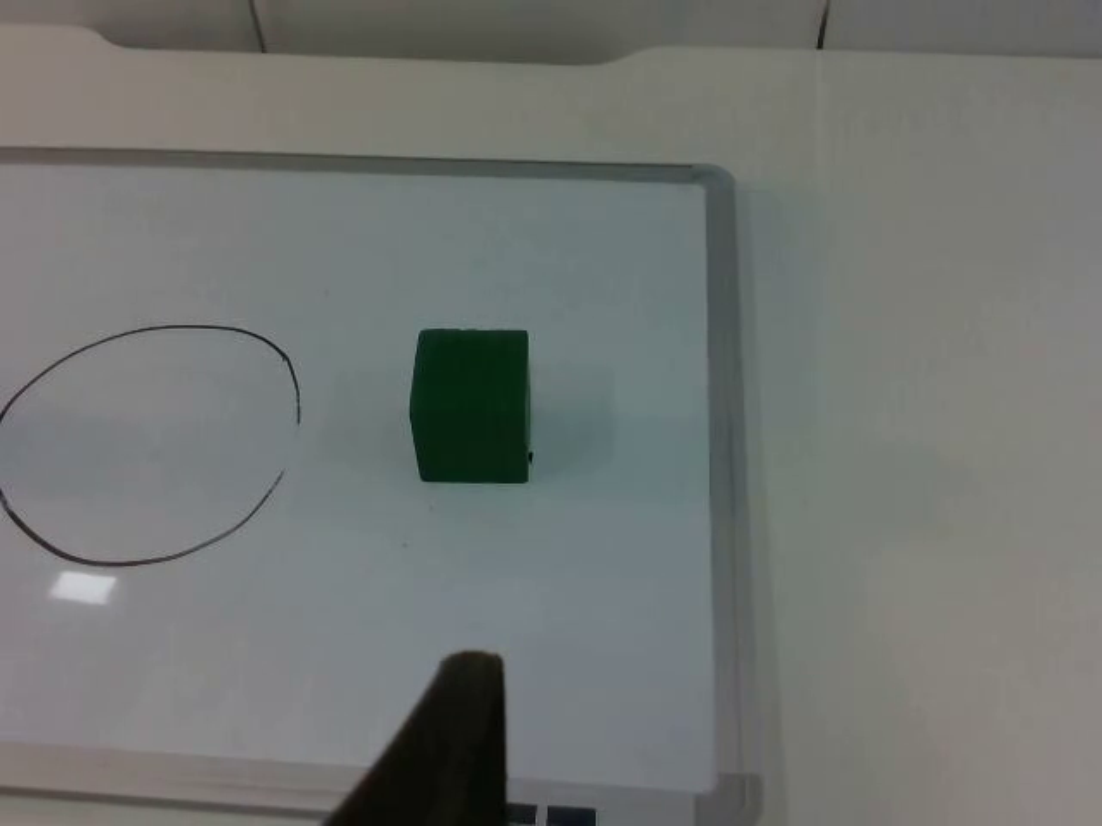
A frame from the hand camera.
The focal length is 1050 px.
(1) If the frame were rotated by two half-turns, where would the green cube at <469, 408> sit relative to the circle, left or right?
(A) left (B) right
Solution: B
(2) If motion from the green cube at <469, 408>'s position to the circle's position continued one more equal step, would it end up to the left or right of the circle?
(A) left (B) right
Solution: A
